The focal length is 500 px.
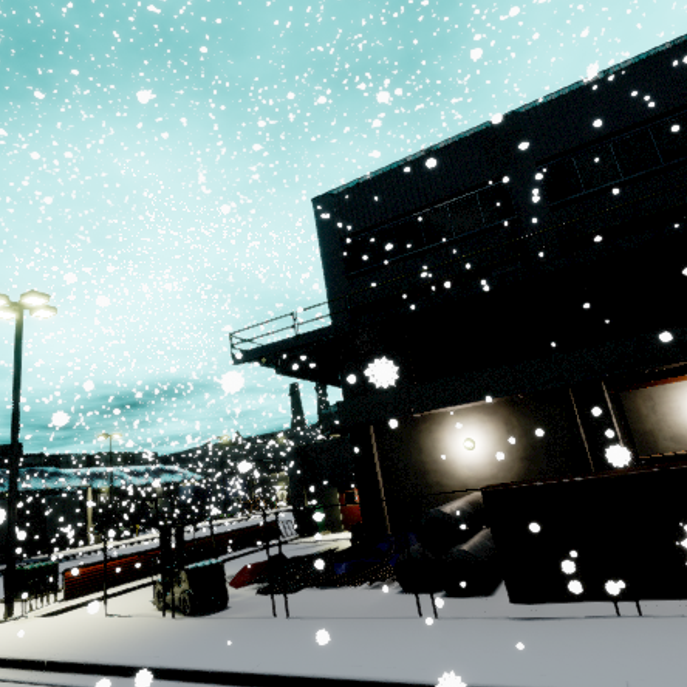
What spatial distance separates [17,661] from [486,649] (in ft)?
30.4

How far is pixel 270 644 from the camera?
8770 mm

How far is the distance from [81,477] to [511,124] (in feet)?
192

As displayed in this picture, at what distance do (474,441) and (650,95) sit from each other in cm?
1310

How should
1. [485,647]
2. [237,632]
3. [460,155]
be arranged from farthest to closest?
[460,155] > [237,632] > [485,647]

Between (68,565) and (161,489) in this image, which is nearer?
(68,565)

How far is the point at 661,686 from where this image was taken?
5.65 meters

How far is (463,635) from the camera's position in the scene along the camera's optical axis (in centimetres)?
811

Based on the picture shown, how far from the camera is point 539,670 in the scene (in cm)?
645

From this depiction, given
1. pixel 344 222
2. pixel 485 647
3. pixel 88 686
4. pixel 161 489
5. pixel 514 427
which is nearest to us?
pixel 485 647

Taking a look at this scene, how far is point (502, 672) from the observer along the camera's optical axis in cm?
651

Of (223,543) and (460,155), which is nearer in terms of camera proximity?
(460,155)

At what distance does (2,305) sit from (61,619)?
1043 cm

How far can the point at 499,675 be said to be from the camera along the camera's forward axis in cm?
636

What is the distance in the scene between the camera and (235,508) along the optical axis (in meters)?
73.3

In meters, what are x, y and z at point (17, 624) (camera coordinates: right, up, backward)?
(-9.06, -7.77, -13.19)

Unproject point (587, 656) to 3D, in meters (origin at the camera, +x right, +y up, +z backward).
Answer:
(3.10, -4.03, -6.73)

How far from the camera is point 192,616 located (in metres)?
12.3

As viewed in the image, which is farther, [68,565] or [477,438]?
[68,565]

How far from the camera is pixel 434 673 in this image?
21.7ft

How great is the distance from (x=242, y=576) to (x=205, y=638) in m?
6.24

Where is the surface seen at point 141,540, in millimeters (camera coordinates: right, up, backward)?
(-17694, -17082, -42039)

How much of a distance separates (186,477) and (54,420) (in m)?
71.4
